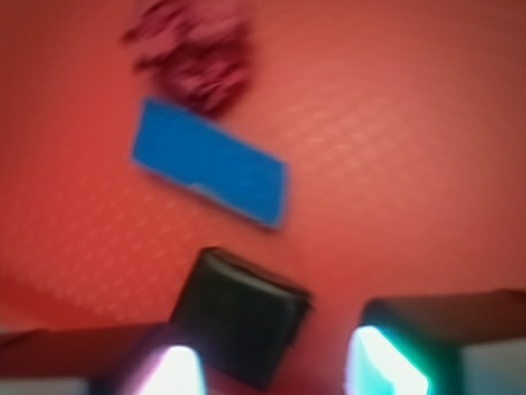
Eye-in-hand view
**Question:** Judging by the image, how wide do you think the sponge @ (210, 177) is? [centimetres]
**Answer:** about 2.4 cm

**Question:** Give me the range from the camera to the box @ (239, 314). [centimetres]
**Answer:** about 14.3 cm

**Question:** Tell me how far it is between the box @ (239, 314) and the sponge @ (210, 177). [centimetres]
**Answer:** about 5.3 cm

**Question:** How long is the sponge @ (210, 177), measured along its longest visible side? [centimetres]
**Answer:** about 6.5 cm

